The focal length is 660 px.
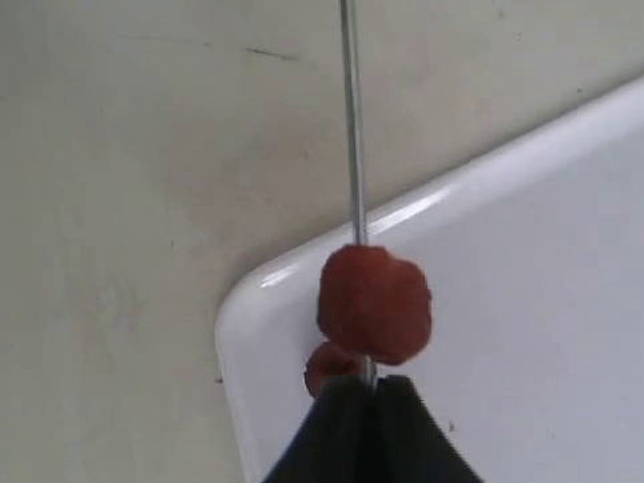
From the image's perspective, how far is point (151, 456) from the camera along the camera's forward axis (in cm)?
27.7

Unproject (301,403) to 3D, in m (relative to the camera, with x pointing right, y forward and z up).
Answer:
(-0.008, 0.264, -0.064)

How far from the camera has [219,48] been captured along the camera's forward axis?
0.440 m

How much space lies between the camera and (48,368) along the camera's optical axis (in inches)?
12.86

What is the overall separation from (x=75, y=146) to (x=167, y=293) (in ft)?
0.519

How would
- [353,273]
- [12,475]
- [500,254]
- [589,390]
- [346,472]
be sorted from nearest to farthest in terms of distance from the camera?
[346,472], [353,273], [589,390], [500,254], [12,475]

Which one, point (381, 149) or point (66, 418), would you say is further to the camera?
point (381, 149)

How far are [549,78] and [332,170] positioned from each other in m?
0.117

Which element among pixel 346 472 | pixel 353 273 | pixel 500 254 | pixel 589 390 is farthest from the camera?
pixel 500 254

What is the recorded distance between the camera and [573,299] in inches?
9.76

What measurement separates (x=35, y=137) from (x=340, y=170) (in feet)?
0.775

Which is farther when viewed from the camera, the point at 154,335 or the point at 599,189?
the point at 154,335

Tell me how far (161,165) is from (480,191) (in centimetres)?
19.3

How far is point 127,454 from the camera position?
28.1 centimetres

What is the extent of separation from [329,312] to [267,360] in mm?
173

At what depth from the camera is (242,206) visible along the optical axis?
1.131ft

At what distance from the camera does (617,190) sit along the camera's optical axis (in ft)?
0.881

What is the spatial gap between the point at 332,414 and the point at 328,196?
0.763 feet

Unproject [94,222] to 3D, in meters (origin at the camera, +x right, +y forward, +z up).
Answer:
(-0.127, 0.380, 0.011)

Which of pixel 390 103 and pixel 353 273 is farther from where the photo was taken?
pixel 390 103

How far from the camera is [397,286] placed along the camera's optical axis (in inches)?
4.41

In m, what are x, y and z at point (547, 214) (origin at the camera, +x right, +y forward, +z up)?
(0.095, 0.274, 0.011)

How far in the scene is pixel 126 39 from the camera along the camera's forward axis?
491mm
